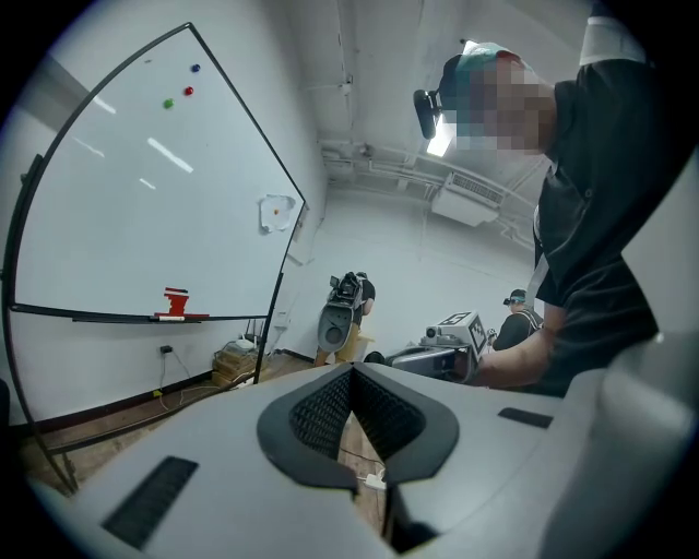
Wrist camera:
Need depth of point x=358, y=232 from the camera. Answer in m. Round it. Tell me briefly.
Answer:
It's roughly 2.7 m from the lens.
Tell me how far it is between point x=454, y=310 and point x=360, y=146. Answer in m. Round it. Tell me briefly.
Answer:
Roughly 2.7 m in a straight line.
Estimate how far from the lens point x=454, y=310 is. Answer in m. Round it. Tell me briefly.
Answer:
Estimated at 2.4 m.
